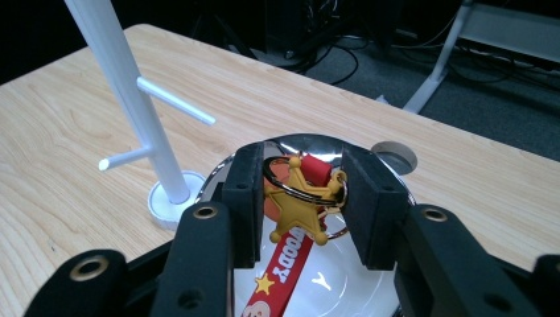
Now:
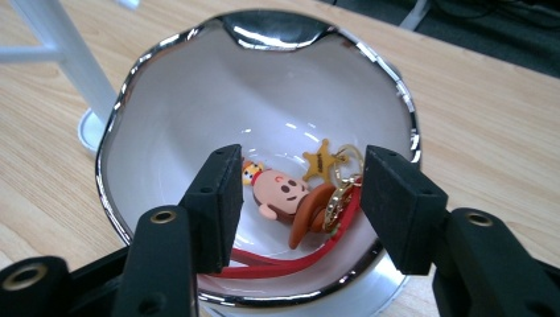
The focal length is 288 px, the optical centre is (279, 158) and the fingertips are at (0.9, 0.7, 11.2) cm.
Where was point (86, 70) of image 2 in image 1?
[165, 159]
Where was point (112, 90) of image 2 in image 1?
[179, 170]
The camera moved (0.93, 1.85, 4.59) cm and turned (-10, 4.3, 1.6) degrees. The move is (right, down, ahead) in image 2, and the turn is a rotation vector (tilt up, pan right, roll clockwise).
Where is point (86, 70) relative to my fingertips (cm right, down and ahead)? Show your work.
Match in image 1: (165, 159)
Lens distortion: small
Without the rotation = (165, 159) rotated by (10, -4.3, -1.6) degrees = (137, 111)
Shift in x = 137 - 86 = 51 px
Pixels from centre = 137 - 279 = -142 px
Depth = (focal length * move right - pixels from centre * move ahead) / shift = (288 * 0.93 - (-142) * 4.59) / 51 = (267.84 - (-651.78)) / 51 = 919.62 / 51 = 18.0 cm
Right of the camera = (x - centre x) * depth / focal length = (86 - 279) * 18.0 / 288 = -12.1 cm
Down from the camera = (y - centre y) * depth / focal length = (70 - 158) * 18.0 / 288 = -5.5 cm
From the fingertips = (right, down, depth) - fingertips = (-12.1, -5.5, 18.0) - (0.9, 0.7, 11.2) = (-13.0, -6.2, 6.8) cm
Between the fingers? no
